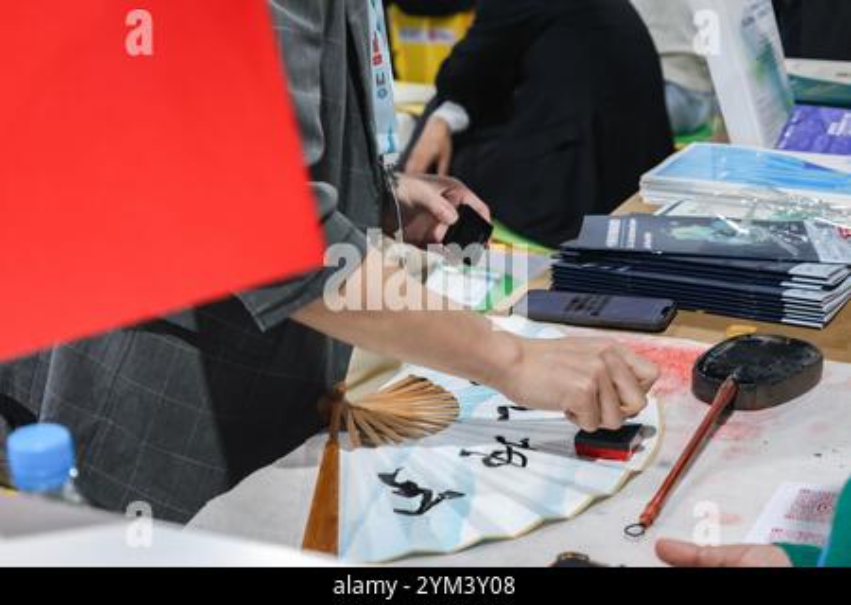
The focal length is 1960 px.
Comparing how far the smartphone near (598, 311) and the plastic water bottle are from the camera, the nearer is the plastic water bottle.
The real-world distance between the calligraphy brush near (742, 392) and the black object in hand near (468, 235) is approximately 1.0 feet.
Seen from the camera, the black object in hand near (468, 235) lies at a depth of 5.9 feet.
